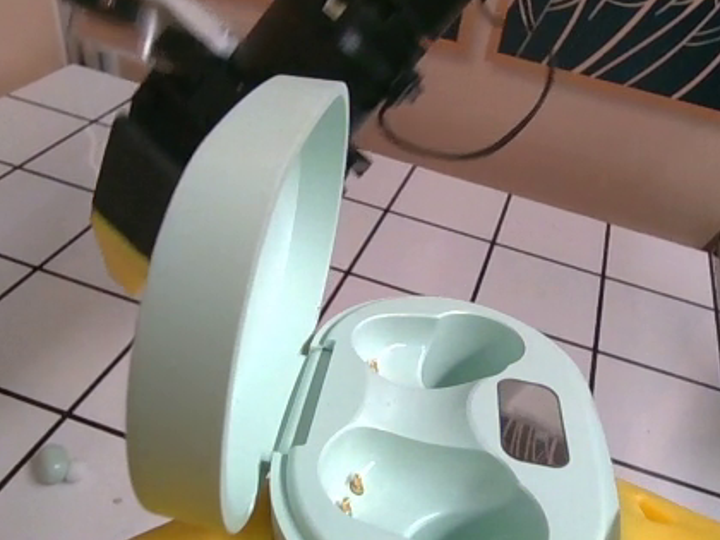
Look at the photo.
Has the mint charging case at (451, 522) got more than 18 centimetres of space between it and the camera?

No

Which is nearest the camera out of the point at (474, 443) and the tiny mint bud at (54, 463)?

The point at (474, 443)

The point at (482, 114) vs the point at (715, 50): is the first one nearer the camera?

No

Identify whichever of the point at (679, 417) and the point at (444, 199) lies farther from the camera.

The point at (444, 199)

